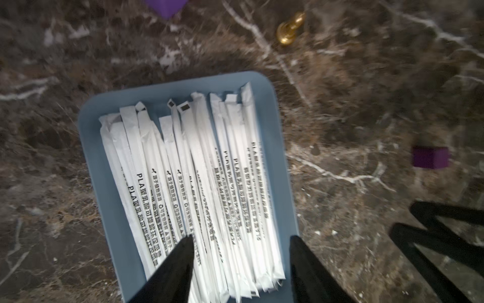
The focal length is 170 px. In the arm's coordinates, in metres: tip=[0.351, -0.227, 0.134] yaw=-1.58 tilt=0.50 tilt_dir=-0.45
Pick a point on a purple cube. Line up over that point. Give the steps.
Purple cube: pixel (430, 157)
Going straight down, the gripper lands at: (216, 190)
Offset right in the image ≈ 0.319 m
Offset up in the image ≈ 0.034 m
Image right, in the arm's axes = (cos(yaw), sin(yaw)) = (cos(-1.58), sin(-1.58)) = (-0.009, -1.000)
Image up, in the arm's axes = (-sin(yaw), cos(yaw)) = (1.000, -0.009)
Move = offset right · image right + offset up · image up = 0.319 · (-0.009, -1.000) + 0.034 · (1.000, -0.009) = (0.031, -0.319) m
Target = tip + move = (0.351, -0.227) + (0.031, -0.319) = (0.382, -0.546) m
Distance to move = √(0.031² + (-0.319)²) = 0.321 m
Already lined up (within 0.02 m)? 0.321 ≥ 0.02, so no
